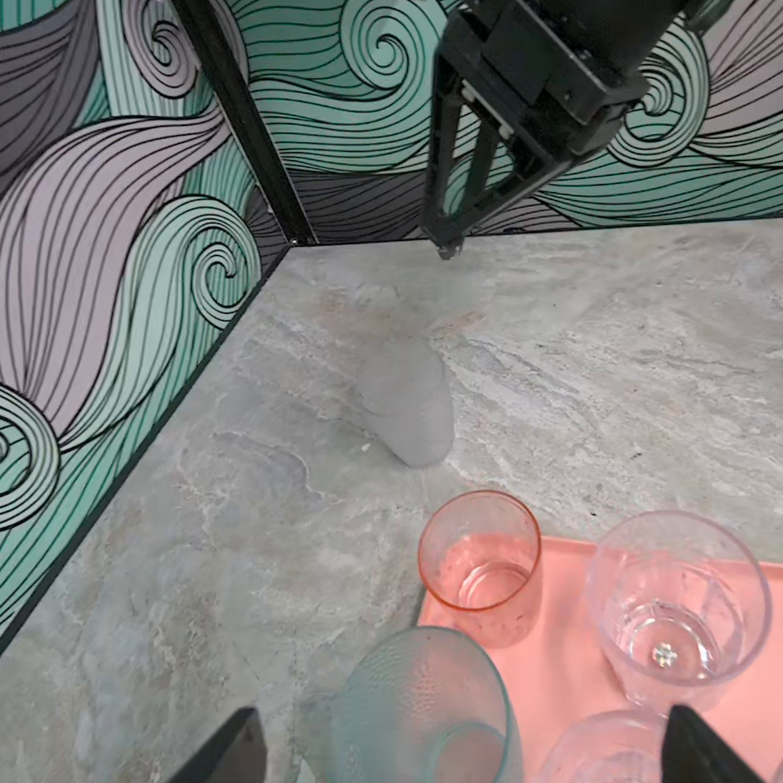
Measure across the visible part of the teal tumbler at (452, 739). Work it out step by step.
Real size ≈ 8.3 cm
Edge pixels: (332, 731), (520, 745)
Size in pixels = √((520 - 332)² + (745 - 731)²) = 189 px
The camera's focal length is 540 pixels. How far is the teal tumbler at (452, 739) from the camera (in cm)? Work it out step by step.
Depth = focal length · real size / size in pixels = 540 · 8.3 / 189 = 23.7 cm
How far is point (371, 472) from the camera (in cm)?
48.6
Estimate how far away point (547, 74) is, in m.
0.197
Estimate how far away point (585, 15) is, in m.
0.199
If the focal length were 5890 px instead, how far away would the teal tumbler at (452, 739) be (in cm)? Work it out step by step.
Depth = focal length · real size / size in pixels = 5890 · 8.3 / 189 = 258.7 cm
